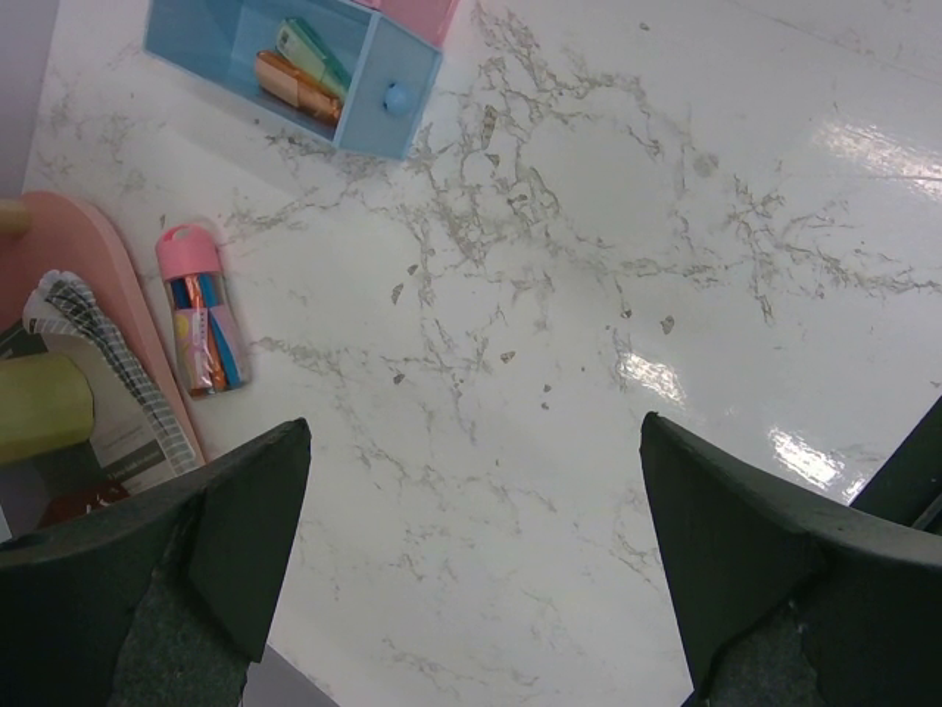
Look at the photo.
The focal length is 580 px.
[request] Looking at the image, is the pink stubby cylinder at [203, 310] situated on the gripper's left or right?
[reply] left
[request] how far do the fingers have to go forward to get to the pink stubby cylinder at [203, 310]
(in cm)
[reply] 22 centimetres
